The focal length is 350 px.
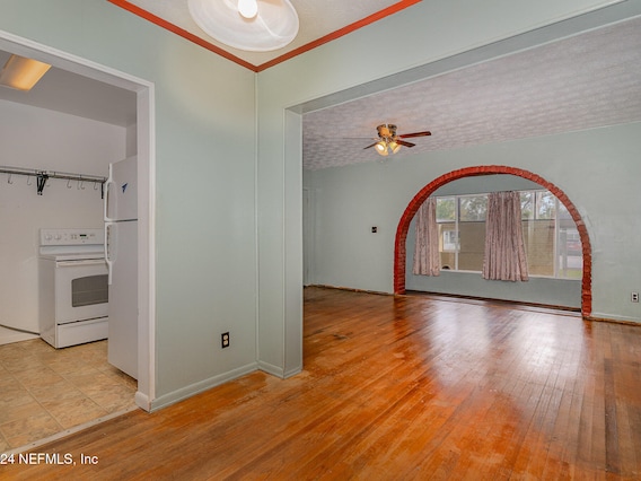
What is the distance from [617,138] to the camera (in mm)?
4517

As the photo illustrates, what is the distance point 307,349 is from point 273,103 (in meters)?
2.37

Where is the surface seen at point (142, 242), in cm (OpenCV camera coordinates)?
(-121, 1, 240)

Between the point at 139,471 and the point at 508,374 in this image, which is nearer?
the point at 139,471

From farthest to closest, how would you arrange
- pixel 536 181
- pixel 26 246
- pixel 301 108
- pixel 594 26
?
1. pixel 536 181
2. pixel 26 246
3. pixel 301 108
4. pixel 594 26

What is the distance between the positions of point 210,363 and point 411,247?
6.30m

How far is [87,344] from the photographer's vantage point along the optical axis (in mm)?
3791

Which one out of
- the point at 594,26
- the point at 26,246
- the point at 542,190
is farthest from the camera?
the point at 542,190

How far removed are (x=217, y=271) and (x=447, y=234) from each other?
20.4 feet

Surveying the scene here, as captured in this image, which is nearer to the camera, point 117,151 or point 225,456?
point 225,456

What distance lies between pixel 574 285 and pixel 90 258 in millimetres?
7583

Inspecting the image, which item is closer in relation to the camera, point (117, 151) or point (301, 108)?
point (301, 108)

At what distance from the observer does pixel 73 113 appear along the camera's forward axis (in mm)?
4287

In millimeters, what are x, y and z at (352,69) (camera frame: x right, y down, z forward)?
(226, -1188, 2391)

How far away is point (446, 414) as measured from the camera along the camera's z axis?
87.8 inches

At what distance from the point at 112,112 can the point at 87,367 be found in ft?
9.45

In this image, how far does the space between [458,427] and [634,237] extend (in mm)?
4268

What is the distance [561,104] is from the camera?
152 inches

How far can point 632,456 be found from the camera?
1.78m

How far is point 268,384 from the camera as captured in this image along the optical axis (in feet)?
8.90

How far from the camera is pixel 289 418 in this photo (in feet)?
7.25

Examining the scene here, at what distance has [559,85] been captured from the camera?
3.36 m

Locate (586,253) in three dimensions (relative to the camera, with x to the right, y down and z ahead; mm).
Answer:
(3782, 185, 4761)
